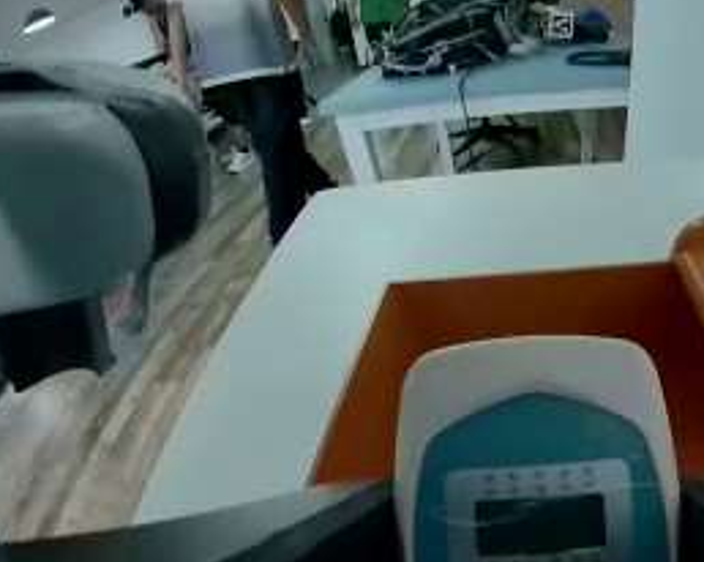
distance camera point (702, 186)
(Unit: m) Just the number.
0.246
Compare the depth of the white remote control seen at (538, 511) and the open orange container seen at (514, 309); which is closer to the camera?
white remote control
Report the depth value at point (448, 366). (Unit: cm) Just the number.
10.0
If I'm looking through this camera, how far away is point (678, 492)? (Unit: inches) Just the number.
2.8
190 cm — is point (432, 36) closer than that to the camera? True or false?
true
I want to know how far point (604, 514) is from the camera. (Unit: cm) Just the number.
7.3
